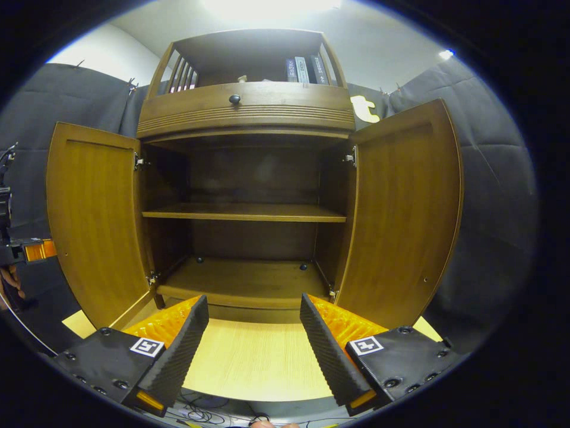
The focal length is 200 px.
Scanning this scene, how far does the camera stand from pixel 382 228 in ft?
0.998

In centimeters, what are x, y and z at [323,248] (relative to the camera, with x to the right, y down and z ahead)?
(14.1, 13.5, 65.5)

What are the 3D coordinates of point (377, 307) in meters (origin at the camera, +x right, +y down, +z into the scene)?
(0.176, 0.186, 0.276)

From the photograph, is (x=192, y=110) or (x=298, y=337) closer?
(x=192, y=110)

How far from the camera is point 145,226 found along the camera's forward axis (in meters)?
0.414

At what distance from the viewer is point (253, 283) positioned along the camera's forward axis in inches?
23.24

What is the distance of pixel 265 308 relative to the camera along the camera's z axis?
483mm

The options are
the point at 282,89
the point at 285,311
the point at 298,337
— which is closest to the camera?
the point at 282,89

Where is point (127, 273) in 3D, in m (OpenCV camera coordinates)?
(-0.375, 0.165, 0.322)

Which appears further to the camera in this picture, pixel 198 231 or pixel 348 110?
pixel 198 231

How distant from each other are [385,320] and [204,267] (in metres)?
0.653

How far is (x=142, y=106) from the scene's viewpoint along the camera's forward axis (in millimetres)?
323

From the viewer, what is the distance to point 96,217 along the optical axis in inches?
8.87

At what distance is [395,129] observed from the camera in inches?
9.34

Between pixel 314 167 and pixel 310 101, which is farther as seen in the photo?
pixel 314 167

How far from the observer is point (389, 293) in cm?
25.4

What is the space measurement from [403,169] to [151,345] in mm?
340

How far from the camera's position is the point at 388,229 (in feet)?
0.933

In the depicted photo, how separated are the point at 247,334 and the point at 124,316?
1.127 ft

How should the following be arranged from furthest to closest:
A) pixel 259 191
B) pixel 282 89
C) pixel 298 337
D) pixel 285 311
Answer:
pixel 259 191 > pixel 285 311 > pixel 298 337 > pixel 282 89

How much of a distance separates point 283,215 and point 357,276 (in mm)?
230

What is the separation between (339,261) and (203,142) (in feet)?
1.749

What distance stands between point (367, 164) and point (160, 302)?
744 mm
